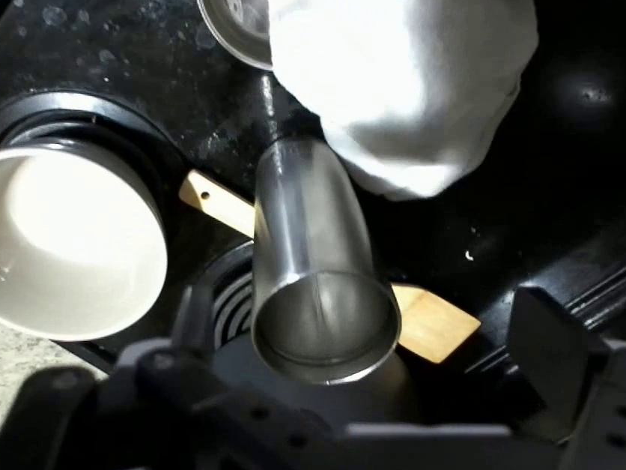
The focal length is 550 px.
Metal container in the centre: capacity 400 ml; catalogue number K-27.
Q1. what is distance of point <276, 37> to the camera
Use cm.
A1. 35.2

Q2. Estimate the real-world distance between the stove located at <132, 60> and point <610, 244>. Use cm.
A2. 43.2

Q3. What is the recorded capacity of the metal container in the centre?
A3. The recorded capacity of the metal container is 400 ml.

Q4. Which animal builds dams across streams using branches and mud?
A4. The beaver

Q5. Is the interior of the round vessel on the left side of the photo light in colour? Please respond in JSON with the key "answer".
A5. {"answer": "yes"}

Q6. Which is nearer to us in this shot, point <625, 330> or the stove located at <132, 60>?
A6. stove located at <132, 60>

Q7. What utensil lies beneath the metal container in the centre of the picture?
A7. A wooden spatula

Q8. Quick check: how far is point <612, 439> from point <579, 389>? Use cm.
A8. 4.6

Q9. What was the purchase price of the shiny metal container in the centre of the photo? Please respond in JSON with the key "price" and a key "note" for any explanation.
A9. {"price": null, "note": "The purchase price cannot be determined from the photo."}

